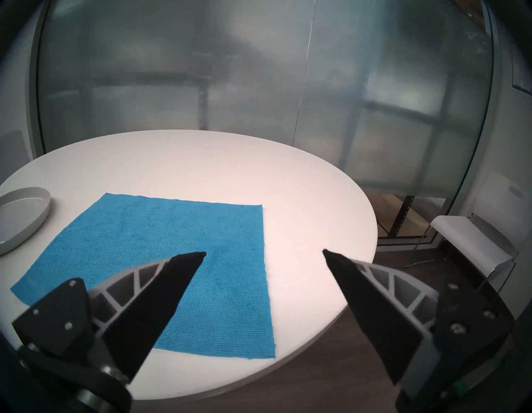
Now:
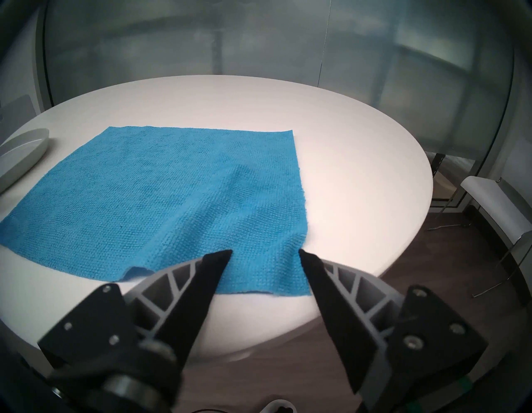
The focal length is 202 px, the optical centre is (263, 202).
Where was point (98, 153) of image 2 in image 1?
[98, 223]
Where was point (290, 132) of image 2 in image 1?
[260, 206]
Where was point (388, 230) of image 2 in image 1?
[324, 300]
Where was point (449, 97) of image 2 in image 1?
[417, 143]
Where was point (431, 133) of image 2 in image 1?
[400, 177]
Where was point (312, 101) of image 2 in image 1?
[284, 165]
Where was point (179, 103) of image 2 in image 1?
[168, 168]
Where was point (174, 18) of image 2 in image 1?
[165, 72]
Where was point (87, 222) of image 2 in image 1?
hidden
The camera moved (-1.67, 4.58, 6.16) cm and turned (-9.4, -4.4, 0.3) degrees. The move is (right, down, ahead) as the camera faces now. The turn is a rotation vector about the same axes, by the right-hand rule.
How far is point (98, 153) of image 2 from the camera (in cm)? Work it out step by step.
Match in image 1: (98, 223)
Lens distortion: too large to triangulate
Estimated depth ≈ 21.5 cm
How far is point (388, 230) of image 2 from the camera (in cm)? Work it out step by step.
Match in image 1: (324, 300)
Lens distortion: too large to triangulate
Estimated depth ≈ 14.9 cm
